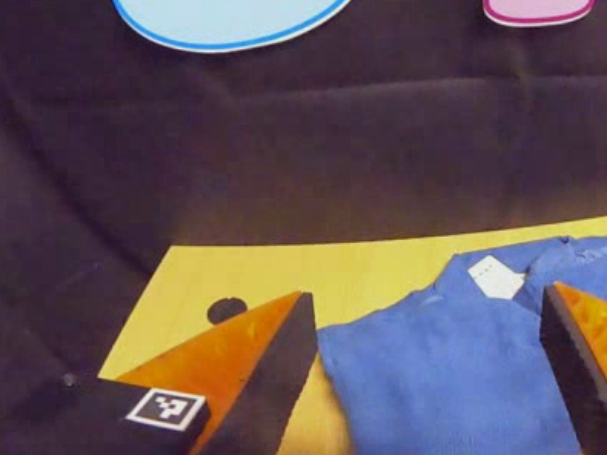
**I want to know how far the spot at [80, 28] is from the camera. (Unit: millimetres)**
522

**Which lies at the greater depth: the spot at [389, 65] or the spot at [202, 169]?**
spot at [202, 169]

**How far away from the viewer does the spot at [240, 162] sit, in millimetres?**
636

**the spot at [570, 377] vs the spot at [357, 335], which is further away**
spot at [357, 335]

**Give the depth of the spot at [206, 315] relative to the camera. (Unit: millimetres)**
655

**Give me the direct distance from the spot at [206, 315] to the spot at [80, 28]. (Unit: millimetres)**
443

**Work out how far the spot at [389, 65] is from the spot at [202, 169]. (Unit: millimetres)**
302

